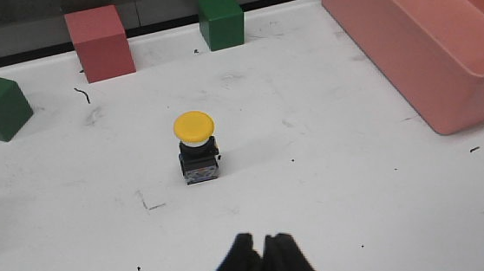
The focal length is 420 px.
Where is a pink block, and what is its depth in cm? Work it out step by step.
Position in the image: (97, 33)
Opposite edges: (76, 50), (125, 36)
Size in pixels = √((125 − 76)² + (50 − 36)²) = 51 px
Real size ≈ 5.7 cm
Distance from the camera = focal length × real size / size in pixels = 420 × 5.7 / 51 = 46.9 cm
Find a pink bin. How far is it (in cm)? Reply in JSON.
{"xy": [457, 43], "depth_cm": 60.3}
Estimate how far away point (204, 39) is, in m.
0.59
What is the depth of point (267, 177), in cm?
45.4
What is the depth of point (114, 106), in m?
0.51
